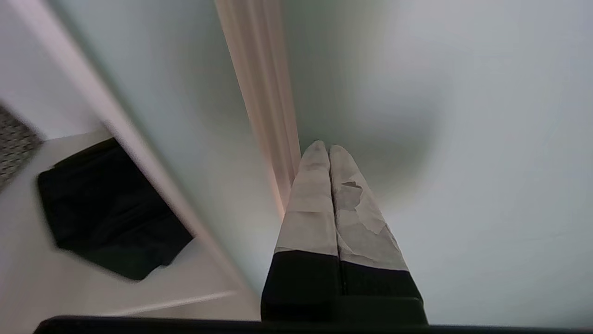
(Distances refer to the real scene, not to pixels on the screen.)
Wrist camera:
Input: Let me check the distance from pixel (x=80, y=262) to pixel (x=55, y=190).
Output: 13.9 cm
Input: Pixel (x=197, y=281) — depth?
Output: 49.8 cm
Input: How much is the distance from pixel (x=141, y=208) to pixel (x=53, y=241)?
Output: 15.2 cm
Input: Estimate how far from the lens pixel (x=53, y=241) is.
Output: 49.7 cm
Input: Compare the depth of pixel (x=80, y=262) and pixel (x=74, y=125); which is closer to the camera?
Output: Pixel (x=80, y=262)
